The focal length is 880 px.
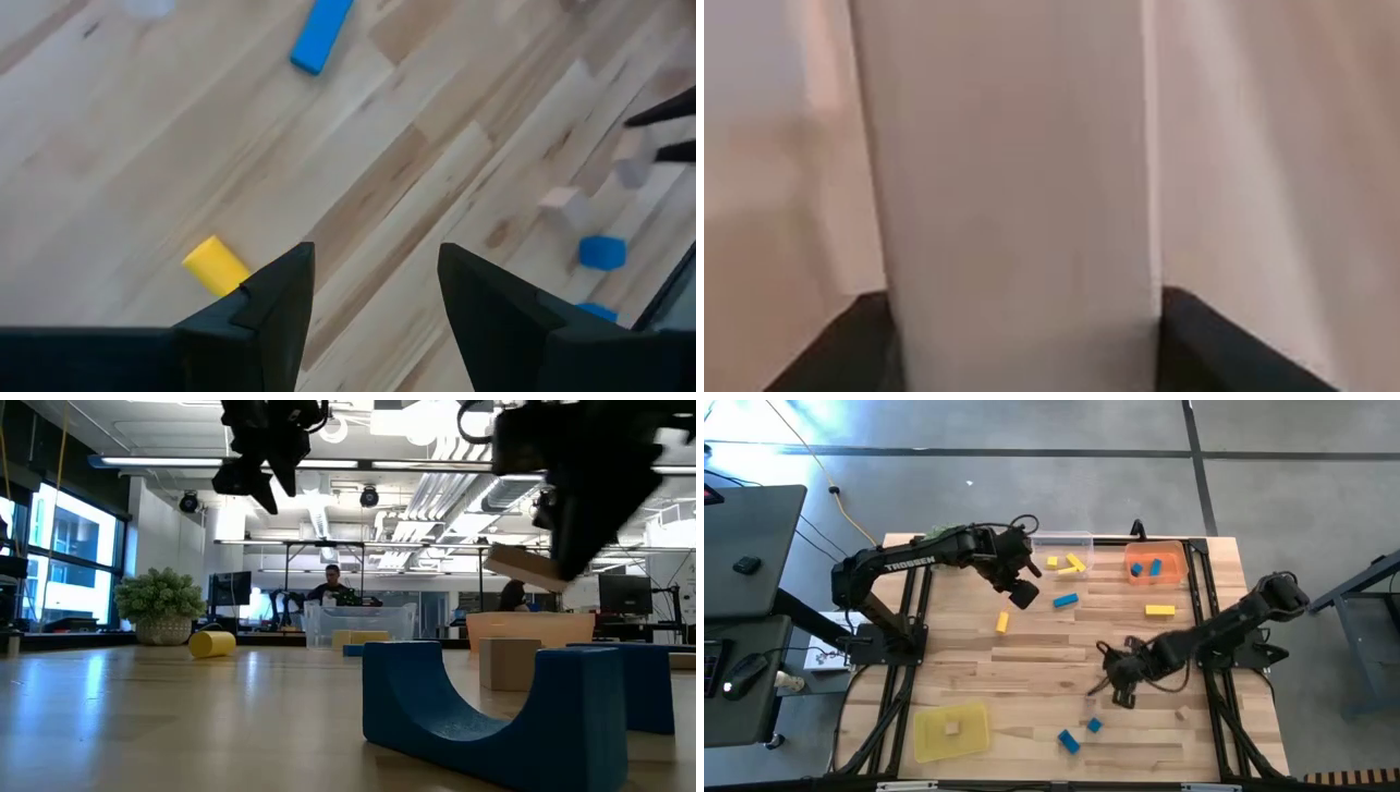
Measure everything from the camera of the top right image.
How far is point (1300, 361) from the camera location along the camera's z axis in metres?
0.186

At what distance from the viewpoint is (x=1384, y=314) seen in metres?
0.187

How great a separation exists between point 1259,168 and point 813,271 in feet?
0.308

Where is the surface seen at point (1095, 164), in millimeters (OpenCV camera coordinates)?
(4, -3, 92)

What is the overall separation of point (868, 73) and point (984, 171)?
16mm

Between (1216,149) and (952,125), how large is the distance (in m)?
0.105

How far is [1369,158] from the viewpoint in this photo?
0.610 feet

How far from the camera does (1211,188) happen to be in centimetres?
18.4

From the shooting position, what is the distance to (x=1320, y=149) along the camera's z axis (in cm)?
18.5

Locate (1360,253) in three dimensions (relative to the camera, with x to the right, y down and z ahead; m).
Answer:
(0.061, 0.011, 0.186)

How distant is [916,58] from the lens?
0.085 metres

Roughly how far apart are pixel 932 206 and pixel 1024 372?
0.022m

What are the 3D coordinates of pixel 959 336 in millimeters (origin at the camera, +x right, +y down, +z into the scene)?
(-10, 15, 96)

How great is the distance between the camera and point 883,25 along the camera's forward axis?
0.083 metres

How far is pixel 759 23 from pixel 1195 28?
8.7 centimetres

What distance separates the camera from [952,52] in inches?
3.37

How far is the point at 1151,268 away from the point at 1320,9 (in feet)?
0.353

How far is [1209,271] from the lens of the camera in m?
0.185
